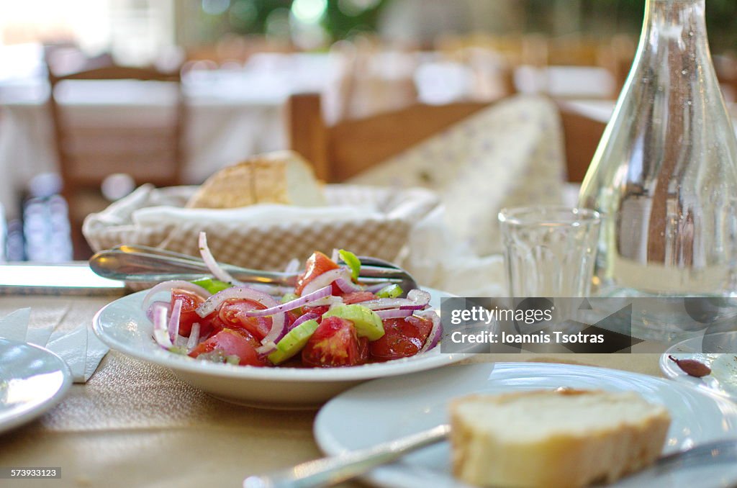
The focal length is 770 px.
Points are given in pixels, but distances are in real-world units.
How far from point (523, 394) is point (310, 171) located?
71 centimetres

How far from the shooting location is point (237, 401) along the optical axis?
1.70 feet

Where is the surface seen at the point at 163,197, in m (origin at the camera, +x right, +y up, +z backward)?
(-0.28, 0.06, -1.04)

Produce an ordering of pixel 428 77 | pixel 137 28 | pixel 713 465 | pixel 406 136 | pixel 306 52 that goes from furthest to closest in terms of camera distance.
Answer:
pixel 137 28 > pixel 306 52 > pixel 428 77 > pixel 406 136 > pixel 713 465

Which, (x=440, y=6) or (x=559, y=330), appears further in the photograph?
(x=440, y=6)

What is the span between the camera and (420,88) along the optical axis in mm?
3727

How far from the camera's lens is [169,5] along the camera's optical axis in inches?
312

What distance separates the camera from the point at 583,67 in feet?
14.4

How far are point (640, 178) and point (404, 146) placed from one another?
3.11ft

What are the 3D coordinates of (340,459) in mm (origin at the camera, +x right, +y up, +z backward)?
(-13, -101, -359)

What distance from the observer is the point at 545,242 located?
747 millimetres

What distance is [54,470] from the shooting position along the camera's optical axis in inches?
17.1

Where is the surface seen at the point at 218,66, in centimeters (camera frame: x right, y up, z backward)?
(-100, 119, -513)

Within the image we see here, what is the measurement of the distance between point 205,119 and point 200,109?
40 millimetres

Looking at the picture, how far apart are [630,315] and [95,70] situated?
7.40ft

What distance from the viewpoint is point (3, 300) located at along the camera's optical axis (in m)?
0.82

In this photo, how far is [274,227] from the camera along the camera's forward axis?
2.78ft

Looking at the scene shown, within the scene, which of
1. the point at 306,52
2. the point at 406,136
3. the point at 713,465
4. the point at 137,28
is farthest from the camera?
the point at 137,28

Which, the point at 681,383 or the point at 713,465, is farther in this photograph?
the point at 681,383

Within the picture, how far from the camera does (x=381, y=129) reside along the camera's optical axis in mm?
1613

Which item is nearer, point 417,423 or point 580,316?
point 417,423

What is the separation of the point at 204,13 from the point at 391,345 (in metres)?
8.63

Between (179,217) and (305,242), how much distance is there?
0.47 feet
